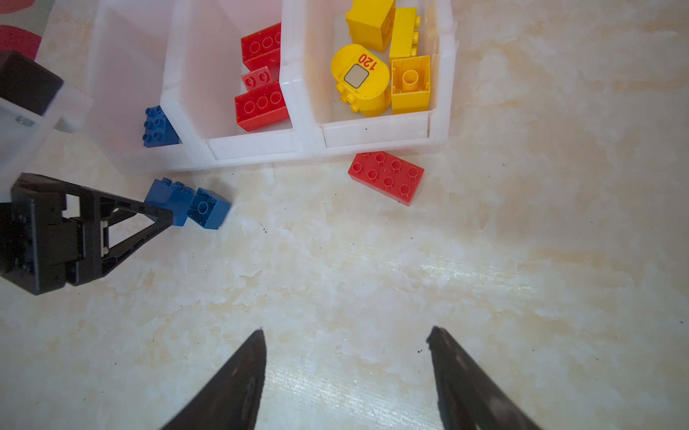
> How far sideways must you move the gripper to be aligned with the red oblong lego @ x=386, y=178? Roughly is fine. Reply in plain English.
I need to move sideways to line up with the red oblong lego @ x=386, y=178, and the move is 4 centimetres right.
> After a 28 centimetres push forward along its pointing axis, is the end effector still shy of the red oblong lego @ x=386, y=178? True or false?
false
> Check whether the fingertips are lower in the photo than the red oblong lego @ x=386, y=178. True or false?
True.
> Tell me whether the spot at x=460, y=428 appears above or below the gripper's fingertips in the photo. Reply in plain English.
The spot at x=460, y=428 appears below the gripper's fingertips in the photo.
